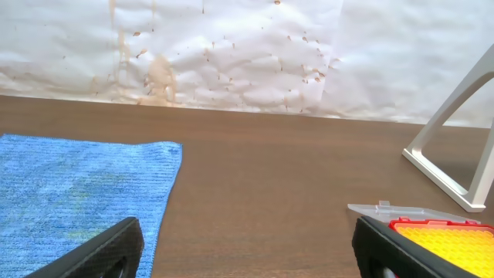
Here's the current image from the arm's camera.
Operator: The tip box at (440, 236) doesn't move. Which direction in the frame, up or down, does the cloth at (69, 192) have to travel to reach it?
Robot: Down.
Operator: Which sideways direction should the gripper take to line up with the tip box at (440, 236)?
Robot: Right.
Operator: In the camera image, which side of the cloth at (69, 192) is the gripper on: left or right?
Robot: Right.
